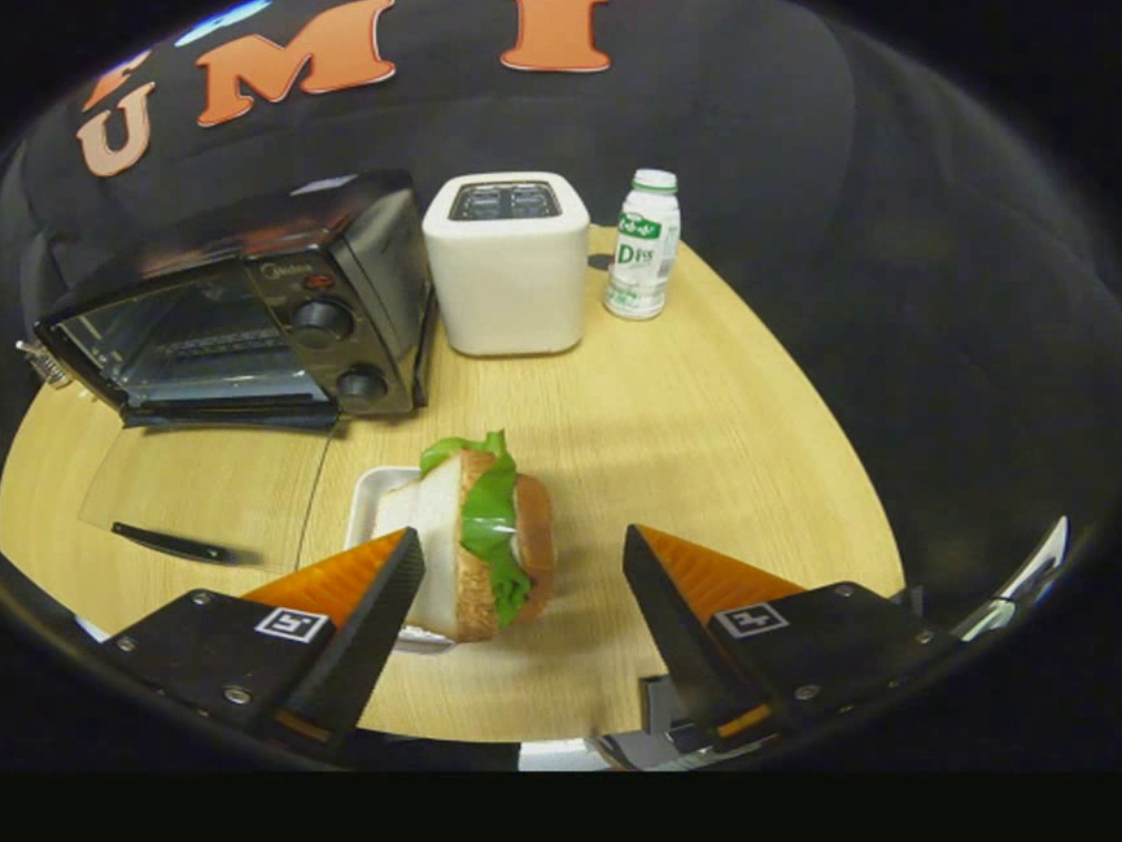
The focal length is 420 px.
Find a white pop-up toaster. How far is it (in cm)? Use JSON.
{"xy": [509, 265], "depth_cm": 29.5}
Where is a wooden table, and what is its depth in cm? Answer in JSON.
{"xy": [707, 427], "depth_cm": 31.9}
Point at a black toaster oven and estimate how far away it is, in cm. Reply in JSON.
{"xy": [266, 297], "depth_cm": 21.2}
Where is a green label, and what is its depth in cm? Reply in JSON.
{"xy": [641, 227], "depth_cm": 33.5}
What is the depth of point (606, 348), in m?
0.388
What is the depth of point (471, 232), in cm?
27.7
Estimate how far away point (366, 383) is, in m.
0.270
